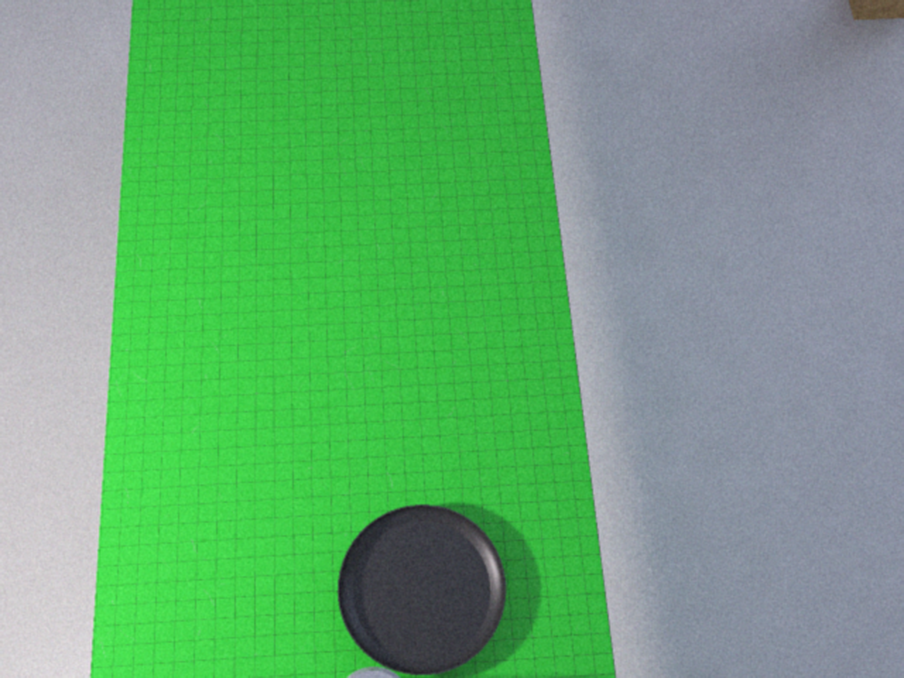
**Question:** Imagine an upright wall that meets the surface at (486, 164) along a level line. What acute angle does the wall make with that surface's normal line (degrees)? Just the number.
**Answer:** 0

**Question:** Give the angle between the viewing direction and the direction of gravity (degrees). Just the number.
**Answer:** 23

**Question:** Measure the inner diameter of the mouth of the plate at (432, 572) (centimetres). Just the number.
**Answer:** 18

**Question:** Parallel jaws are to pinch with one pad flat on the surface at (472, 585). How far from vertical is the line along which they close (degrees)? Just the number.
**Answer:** 0

